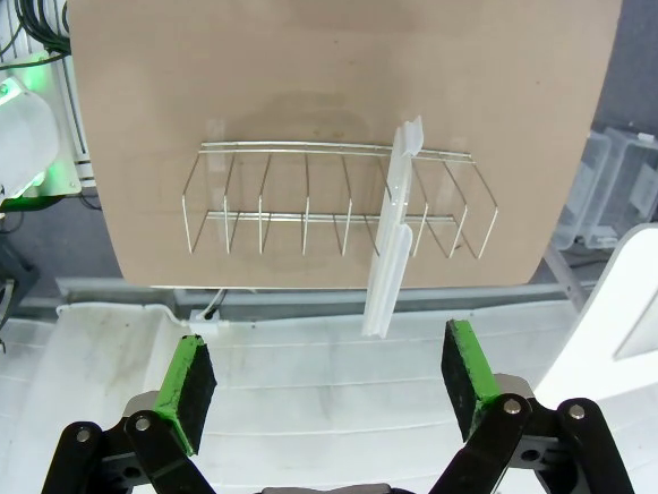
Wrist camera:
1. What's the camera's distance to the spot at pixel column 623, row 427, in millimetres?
It's 1295 mm away.
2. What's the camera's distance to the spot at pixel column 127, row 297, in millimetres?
It's 1751 mm away.
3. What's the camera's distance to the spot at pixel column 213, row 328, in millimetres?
It's 1742 mm away.
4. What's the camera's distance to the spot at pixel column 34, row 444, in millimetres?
It's 1158 mm away.
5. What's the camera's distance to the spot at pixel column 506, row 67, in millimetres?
It's 382 mm away.
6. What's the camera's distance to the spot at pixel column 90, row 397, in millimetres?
It's 1362 mm away.
